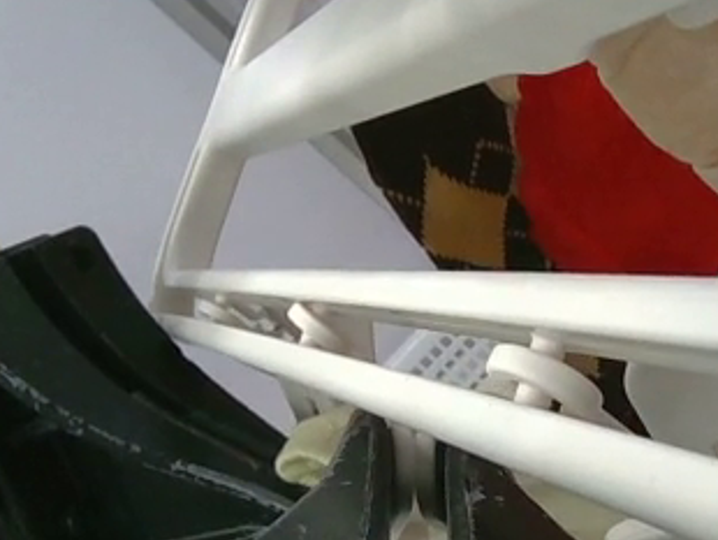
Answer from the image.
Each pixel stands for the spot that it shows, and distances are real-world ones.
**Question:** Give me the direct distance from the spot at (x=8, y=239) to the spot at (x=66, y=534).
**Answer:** 20.3 inches.

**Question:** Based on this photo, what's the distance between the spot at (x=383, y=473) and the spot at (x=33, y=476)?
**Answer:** 4.4 inches.

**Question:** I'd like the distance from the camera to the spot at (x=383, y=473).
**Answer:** 4.4 inches.

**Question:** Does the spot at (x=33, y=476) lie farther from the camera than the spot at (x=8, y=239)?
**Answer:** No.

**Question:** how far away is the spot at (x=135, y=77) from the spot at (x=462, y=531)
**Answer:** 23.8 inches.

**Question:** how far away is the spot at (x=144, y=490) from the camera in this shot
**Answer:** 7.6 inches.

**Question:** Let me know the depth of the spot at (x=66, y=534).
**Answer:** 7.8 inches.

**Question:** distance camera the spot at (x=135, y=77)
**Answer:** 25.7 inches.

